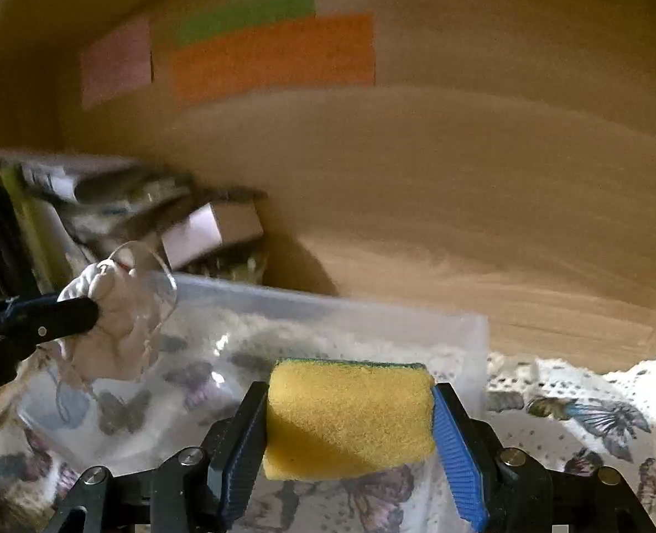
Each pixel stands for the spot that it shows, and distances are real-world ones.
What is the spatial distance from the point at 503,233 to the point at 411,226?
81 millimetres

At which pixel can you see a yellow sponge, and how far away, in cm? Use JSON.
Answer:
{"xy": [350, 420], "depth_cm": 9.9}

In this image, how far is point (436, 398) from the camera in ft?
0.34

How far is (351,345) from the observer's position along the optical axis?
0.25 meters

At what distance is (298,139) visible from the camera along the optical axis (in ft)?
0.95

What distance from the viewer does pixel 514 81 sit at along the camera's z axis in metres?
0.20

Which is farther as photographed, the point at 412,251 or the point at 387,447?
the point at 412,251

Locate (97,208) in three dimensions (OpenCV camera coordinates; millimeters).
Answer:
(-214, -61, 264)

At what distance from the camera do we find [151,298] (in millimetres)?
187

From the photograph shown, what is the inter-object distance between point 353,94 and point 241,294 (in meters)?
0.18

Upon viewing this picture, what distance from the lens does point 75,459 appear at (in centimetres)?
17.3

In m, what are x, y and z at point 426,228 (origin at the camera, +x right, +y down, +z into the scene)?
(0.085, -0.034, 0.290)

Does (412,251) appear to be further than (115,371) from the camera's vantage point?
Yes

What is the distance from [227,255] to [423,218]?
181mm

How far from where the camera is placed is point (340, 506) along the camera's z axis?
15.8cm

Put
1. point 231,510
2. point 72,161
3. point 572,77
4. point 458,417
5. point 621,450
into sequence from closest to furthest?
point 231,510, point 458,417, point 621,450, point 572,77, point 72,161

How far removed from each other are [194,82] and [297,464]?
337 millimetres

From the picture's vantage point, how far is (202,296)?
0.838ft
